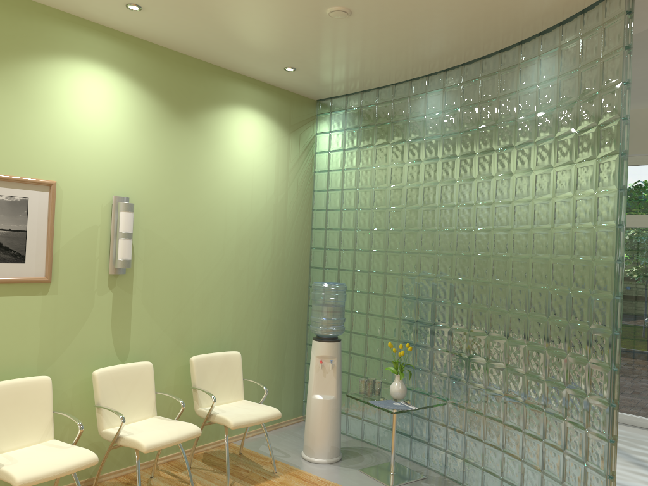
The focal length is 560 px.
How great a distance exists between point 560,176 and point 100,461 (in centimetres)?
382

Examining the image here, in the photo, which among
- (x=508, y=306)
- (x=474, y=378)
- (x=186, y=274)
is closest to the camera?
(x=508, y=306)

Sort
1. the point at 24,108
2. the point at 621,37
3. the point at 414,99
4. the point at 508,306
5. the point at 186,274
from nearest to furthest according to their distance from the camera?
the point at 621,37 → the point at 24,108 → the point at 508,306 → the point at 186,274 → the point at 414,99

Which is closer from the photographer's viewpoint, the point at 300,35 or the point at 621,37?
the point at 621,37

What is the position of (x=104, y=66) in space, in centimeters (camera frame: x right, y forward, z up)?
(-160, 410, 129)

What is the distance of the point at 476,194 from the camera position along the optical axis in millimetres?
4384

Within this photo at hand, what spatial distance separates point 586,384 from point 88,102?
149 inches

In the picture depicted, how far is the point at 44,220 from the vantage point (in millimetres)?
3802

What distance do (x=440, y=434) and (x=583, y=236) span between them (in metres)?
2.10

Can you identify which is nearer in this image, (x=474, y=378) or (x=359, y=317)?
(x=474, y=378)

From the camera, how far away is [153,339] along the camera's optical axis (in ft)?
14.7

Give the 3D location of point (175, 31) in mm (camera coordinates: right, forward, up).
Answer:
(-1093, 4134, 1559)

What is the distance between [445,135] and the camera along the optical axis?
15.4ft

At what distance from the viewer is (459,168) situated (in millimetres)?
4553

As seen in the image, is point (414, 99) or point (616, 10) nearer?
point (616, 10)

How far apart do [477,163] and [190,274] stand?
2.51 metres

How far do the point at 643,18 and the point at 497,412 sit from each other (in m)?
2.82

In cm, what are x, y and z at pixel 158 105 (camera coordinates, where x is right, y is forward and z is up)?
(-131, 445, 109)

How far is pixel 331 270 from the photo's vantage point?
5657 millimetres

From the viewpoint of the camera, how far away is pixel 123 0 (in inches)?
144

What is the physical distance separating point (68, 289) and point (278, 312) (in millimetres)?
2120

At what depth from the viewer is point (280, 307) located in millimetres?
5560

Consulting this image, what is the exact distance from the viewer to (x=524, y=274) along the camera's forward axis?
12.9ft
